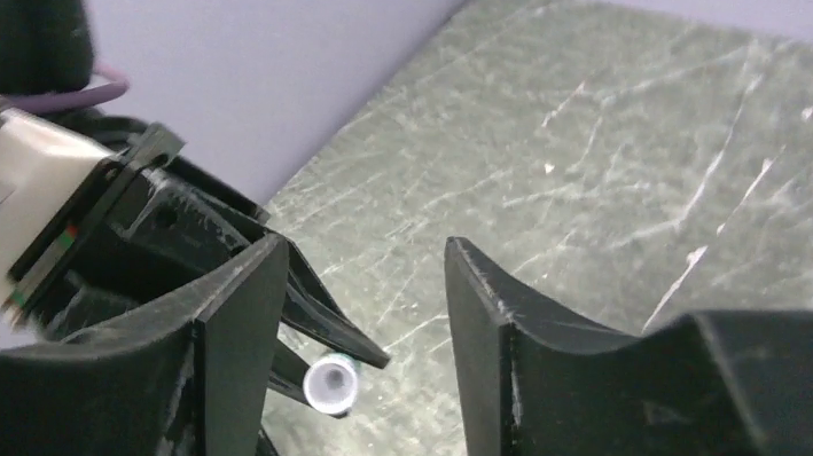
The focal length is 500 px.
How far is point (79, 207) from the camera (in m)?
0.158
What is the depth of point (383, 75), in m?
0.817
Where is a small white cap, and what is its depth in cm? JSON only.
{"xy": [331, 382], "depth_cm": 18.6}
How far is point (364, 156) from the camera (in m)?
0.727
